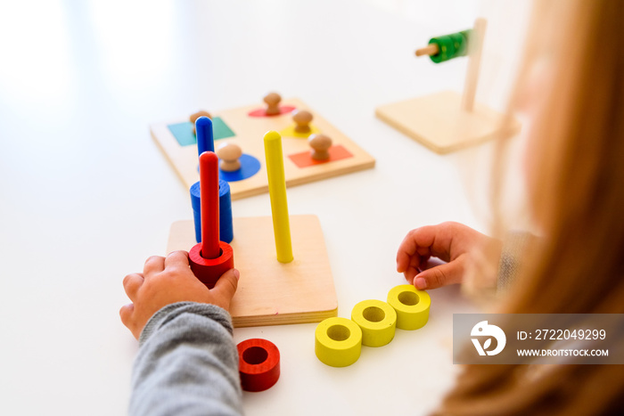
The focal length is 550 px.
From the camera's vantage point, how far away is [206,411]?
0.44m

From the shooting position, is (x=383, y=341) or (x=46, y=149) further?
(x=46, y=149)

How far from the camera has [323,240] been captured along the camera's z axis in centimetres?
72

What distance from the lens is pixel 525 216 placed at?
432 millimetres

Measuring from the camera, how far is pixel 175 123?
104 centimetres

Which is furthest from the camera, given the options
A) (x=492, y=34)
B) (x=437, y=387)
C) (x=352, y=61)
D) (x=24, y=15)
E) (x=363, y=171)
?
(x=24, y=15)

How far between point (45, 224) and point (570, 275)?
667 millimetres

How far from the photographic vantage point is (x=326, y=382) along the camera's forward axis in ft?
1.77

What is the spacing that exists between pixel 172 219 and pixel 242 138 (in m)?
0.27

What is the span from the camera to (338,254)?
0.73m

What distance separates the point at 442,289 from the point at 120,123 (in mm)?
705

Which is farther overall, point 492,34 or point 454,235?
point 454,235

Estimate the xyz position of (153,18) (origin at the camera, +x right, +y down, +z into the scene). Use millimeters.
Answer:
(-461, -553, 1604)

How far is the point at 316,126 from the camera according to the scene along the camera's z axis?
3.42ft

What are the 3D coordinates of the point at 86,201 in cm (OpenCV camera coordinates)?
(-34, -1, 82)

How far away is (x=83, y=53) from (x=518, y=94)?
123 centimetres

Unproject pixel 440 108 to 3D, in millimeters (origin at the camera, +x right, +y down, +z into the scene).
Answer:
(265, -205, 1132)

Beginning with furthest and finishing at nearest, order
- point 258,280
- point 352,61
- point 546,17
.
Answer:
point 352,61, point 258,280, point 546,17

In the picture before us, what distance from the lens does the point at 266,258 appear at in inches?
27.2

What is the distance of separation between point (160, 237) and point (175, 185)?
15cm

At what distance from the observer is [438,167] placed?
94 cm

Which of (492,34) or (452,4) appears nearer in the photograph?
(492,34)

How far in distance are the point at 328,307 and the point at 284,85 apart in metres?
0.74
